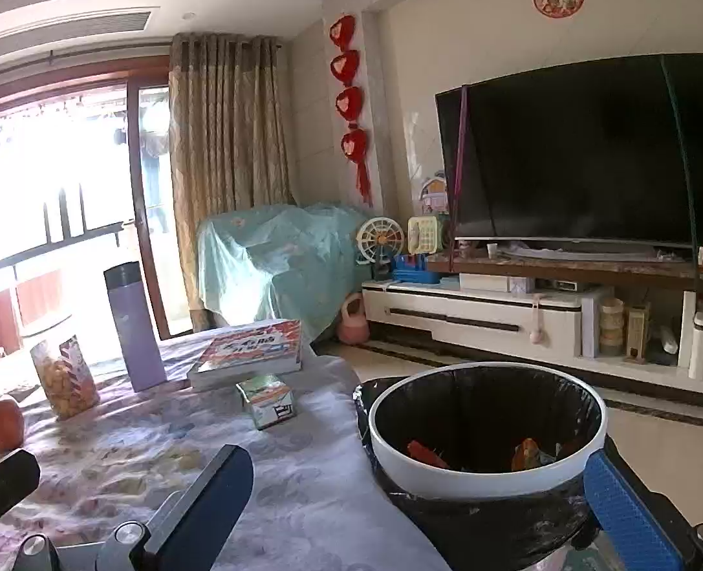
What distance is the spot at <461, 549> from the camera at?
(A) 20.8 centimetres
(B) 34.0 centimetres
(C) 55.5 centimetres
(A) 20.8 centimetres
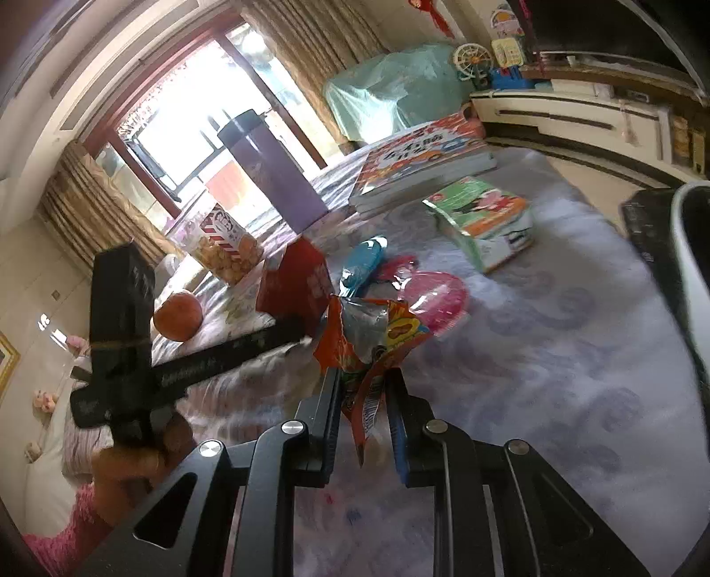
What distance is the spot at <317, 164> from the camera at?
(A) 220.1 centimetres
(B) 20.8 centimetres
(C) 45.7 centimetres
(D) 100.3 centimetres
(A) 220.1 centimetres
